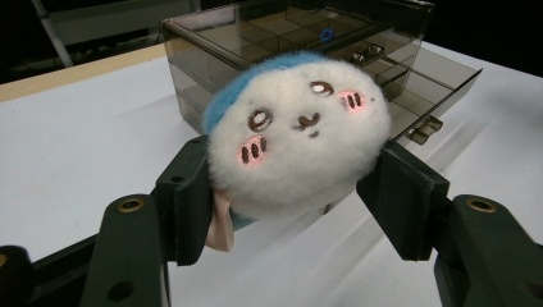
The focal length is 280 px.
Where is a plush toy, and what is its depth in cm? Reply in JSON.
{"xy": [296, 119], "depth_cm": 8.4}
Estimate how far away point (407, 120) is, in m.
0.303
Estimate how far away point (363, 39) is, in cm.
22.6
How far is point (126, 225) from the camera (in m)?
0.061
